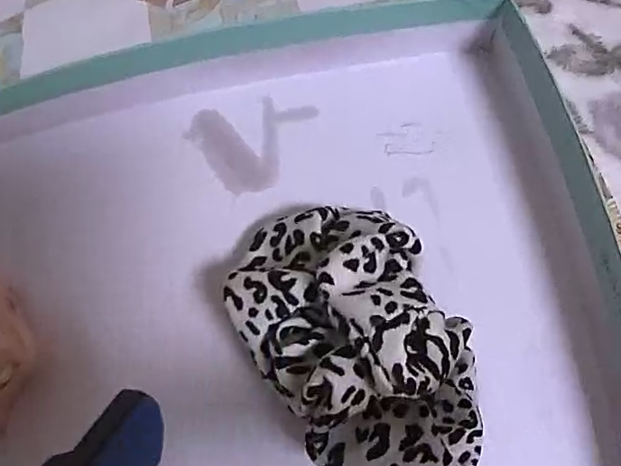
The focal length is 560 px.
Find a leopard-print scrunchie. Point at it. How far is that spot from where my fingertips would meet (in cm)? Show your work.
Where the fingertips would meet: pixel (391, 385), depth ≈ 12.9 cm
Leopard-print scrunchie: pixel (360, 356), depth ≈ 13.7 cm
Ahead = object depth − fingertip depth = 13.7 − 12.9 = 0.8 cm
Right of the fingertips ≈ -0.8 cm
Down from the fingertips ≈ -0.5 cm
Distance = √(ahead² + right² + down²) = √(0.8² + (-0.8)² + (-0.5)²) = 1.2 cm
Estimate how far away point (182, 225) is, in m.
0.184
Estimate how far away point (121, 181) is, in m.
0.189
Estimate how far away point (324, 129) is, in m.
0.200
